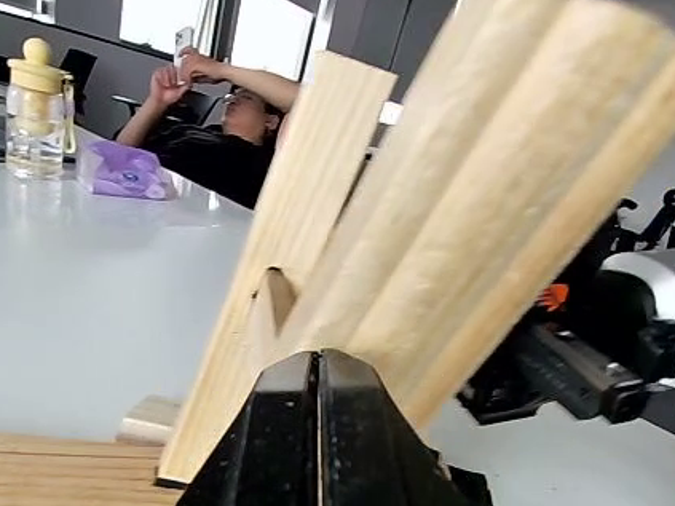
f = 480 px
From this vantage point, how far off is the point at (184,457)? 20.6 centimeters.
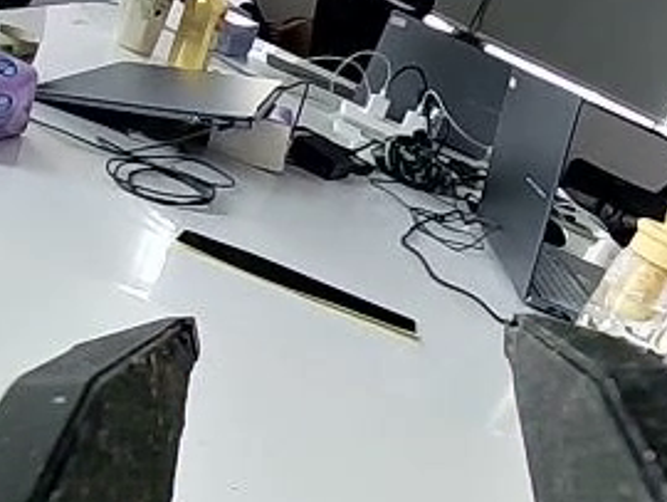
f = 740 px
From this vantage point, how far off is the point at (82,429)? 6.8 centimeters.
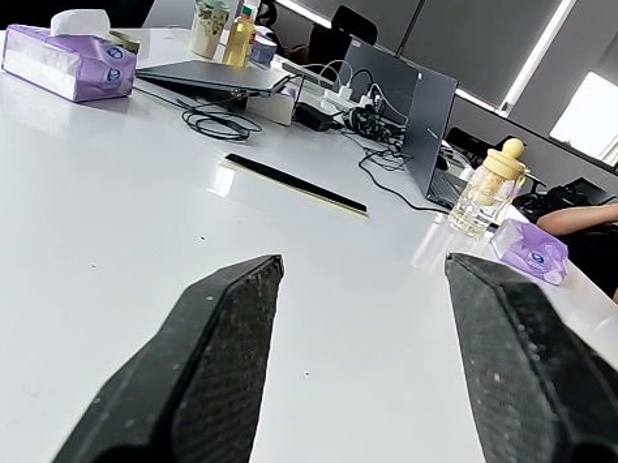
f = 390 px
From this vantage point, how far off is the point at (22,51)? 52.1 centimeters.
